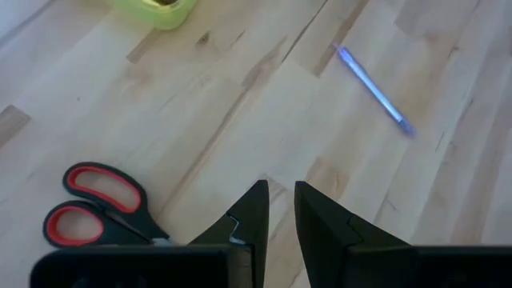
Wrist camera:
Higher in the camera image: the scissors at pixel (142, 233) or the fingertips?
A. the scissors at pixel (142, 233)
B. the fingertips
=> B.
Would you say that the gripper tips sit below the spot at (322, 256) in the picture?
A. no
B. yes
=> A.
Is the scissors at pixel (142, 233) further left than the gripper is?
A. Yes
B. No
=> A.
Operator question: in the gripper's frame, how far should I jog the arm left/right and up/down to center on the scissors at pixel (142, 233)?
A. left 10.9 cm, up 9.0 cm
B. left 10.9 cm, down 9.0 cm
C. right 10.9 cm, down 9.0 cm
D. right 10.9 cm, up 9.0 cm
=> B.
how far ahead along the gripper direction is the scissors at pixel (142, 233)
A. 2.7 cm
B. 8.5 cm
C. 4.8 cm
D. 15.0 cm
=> B.
